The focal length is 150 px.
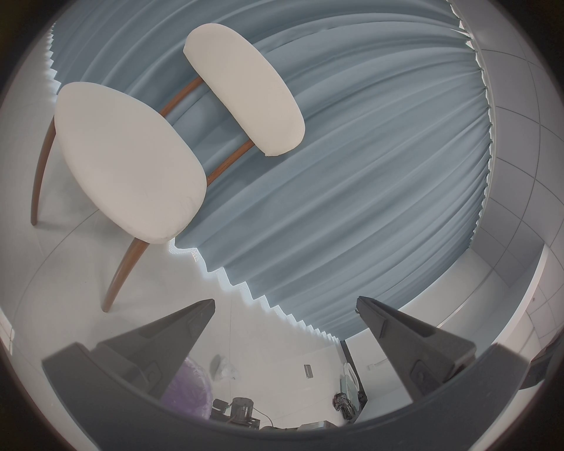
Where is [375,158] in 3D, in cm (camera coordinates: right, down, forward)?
(40.8, -29.6, 56.9)

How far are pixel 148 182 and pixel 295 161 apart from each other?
47.4 centimetres

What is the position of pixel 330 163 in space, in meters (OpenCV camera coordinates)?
(0.214, -0.269, 0.621)

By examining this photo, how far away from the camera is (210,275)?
2.588 ft

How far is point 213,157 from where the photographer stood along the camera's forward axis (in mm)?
502

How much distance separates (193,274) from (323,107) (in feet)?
3.22

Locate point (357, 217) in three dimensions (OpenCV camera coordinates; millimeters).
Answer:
(439, -48, 824)

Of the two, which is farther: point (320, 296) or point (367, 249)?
point (320, 296)

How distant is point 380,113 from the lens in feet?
1.58

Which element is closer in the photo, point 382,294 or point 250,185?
point 250,185

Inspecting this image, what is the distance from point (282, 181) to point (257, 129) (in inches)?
10.38

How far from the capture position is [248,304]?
3.028ft

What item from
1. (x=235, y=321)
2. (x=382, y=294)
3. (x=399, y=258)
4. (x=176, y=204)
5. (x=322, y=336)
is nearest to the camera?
(x=176, y=204)

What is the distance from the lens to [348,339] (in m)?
2.03

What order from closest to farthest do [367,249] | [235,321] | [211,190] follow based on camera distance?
[211,190] < [235,321] < [367,249]

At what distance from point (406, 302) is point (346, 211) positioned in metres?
2.29

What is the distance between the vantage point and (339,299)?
120.8 centimetres

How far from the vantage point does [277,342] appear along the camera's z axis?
2.957ft

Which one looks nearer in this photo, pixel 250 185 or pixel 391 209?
pixel 250 185

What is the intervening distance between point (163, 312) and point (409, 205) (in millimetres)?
1332

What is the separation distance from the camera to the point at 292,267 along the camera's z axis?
35.53 inches

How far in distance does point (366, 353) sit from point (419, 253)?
1847 millimetres

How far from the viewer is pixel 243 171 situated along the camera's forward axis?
0.60 meters
